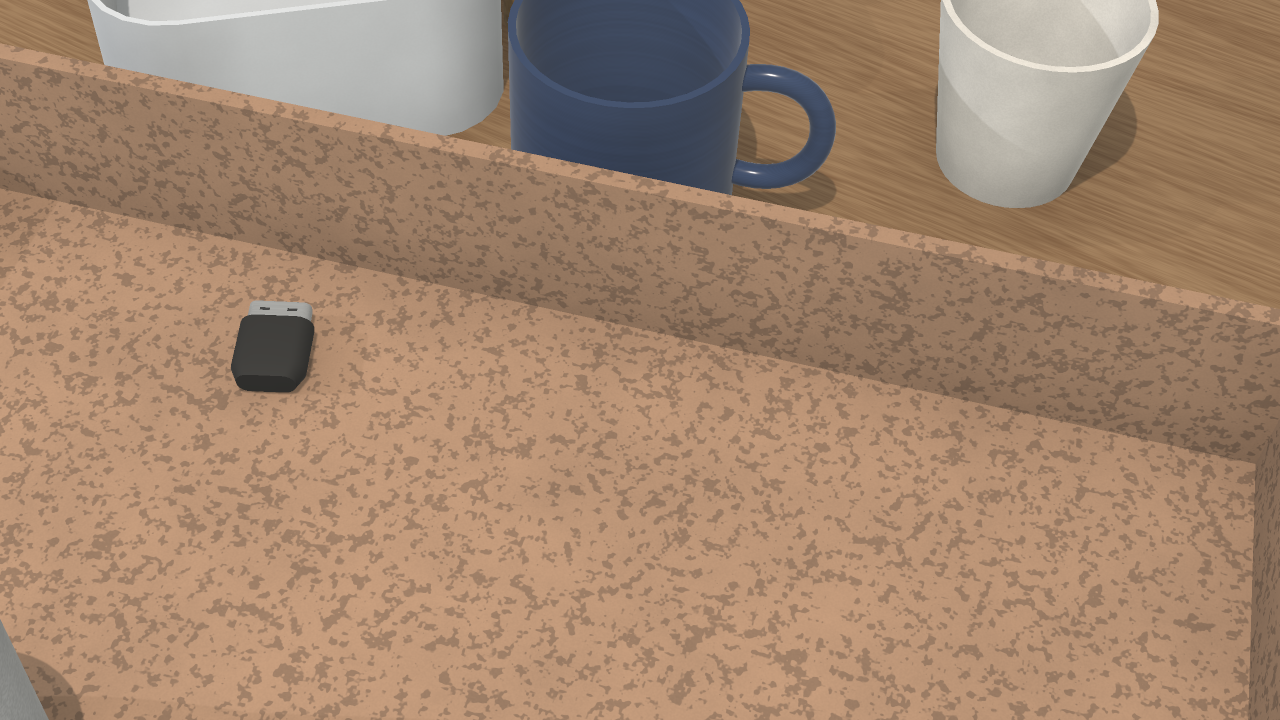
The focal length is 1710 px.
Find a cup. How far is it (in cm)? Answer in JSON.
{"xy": [1027, 107], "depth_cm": 64.5}
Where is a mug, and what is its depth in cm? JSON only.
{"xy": [648, 70], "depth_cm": 69.9}
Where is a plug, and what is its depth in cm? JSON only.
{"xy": [273, 346], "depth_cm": 61.8}
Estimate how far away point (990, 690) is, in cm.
55.4
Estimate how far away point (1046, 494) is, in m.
0.604
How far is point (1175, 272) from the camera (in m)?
0.679
